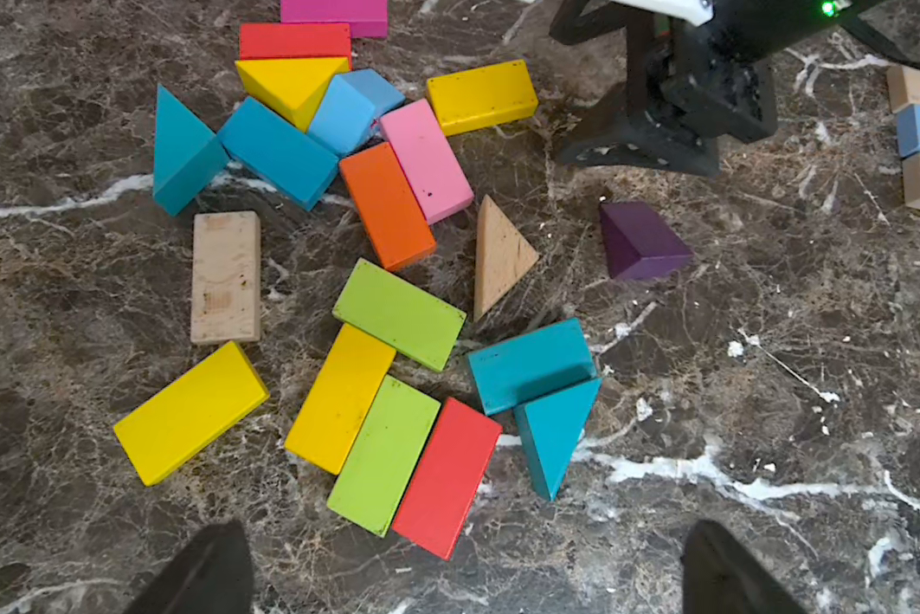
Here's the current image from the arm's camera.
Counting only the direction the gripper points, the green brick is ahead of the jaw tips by 13.1 cm.
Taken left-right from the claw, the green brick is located 3.5 cm to the left.
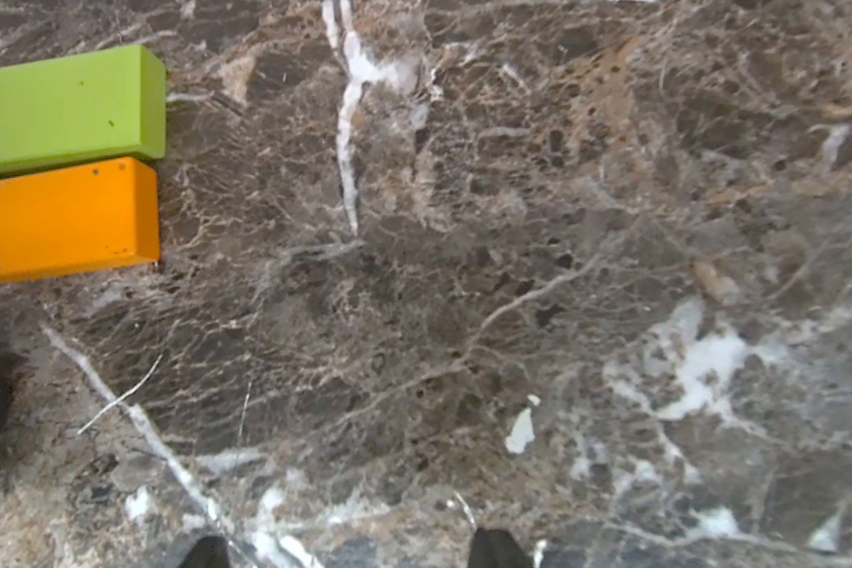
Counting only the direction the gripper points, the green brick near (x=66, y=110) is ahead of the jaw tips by 10.8 cm.
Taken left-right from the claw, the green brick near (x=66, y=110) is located 9.0 cm to the left.
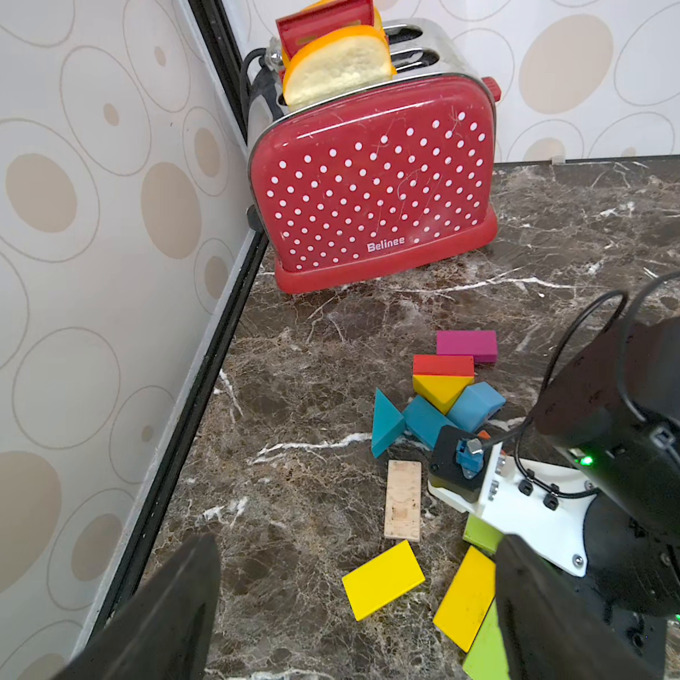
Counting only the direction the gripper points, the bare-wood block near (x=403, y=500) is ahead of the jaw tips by 17.0 cm.
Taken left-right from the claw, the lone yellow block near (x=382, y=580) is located 2.4 cm to the right.
